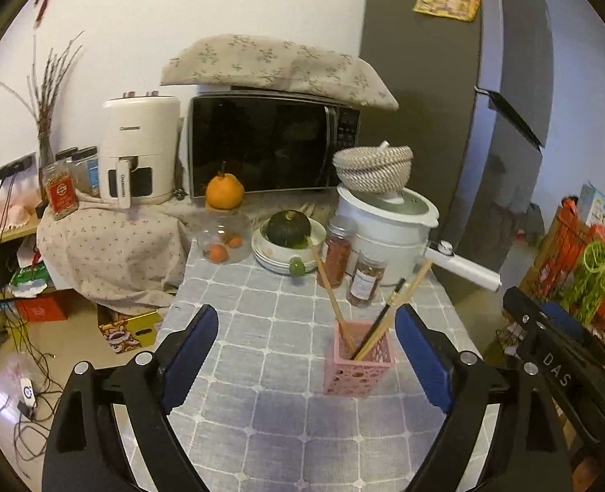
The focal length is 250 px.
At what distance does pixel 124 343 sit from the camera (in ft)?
1.883

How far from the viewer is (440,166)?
1.975 feet

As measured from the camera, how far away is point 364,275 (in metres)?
0.443

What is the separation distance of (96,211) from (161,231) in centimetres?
21.5

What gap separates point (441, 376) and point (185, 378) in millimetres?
90

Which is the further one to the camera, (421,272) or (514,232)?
(514,232)

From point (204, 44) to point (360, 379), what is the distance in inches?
25.76

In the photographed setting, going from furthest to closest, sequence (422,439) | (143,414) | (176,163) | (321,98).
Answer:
1. (176,163)
2. (321,98)
3. (422,439)
4. (143,414)

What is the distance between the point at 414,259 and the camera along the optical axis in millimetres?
513

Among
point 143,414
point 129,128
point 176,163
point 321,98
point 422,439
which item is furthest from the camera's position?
point 176,163

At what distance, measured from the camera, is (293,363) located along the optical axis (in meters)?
0.361

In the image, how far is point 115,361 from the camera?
21.75 inches

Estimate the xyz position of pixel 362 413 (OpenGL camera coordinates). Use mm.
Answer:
(86, -242, -290)

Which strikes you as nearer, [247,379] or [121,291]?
[247,379]

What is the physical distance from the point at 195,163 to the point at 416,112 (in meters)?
0.656

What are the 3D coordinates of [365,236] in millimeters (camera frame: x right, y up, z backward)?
(124, 19, -480)

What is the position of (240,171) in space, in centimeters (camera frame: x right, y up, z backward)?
(-15.2, 18.0, -57.1)

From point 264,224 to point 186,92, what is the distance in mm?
446

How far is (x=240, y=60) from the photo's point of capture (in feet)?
1.332

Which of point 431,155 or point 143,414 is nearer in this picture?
point 143,414

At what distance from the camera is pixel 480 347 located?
738mm

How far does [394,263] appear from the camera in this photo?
0.494 m

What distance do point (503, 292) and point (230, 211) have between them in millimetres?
1433
